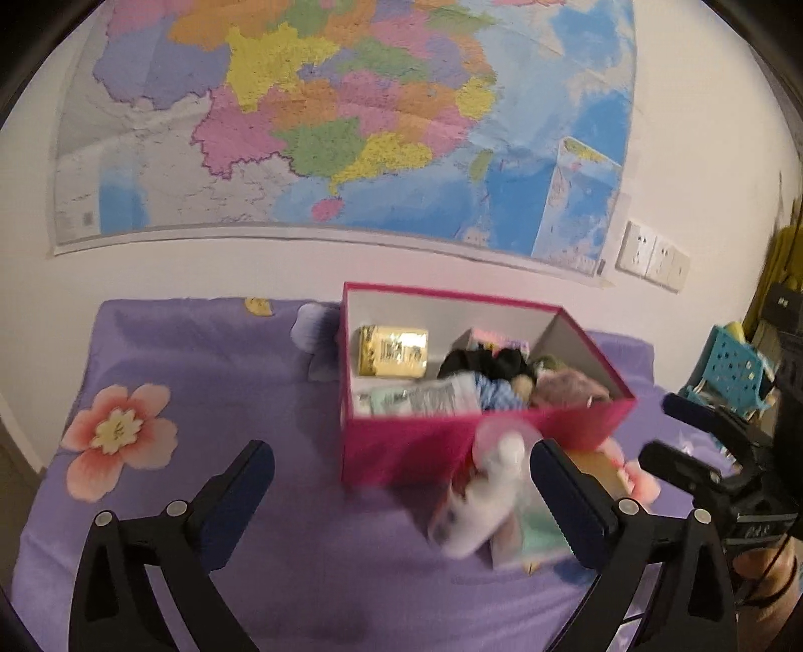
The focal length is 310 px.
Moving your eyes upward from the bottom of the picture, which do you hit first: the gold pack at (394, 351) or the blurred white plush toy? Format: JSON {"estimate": "the blurred white plush toy"}
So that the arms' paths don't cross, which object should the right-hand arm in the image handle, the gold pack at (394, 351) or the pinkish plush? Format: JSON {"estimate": "the pinkish plush"}
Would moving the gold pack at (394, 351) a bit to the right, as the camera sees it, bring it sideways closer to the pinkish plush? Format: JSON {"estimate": "yes"}
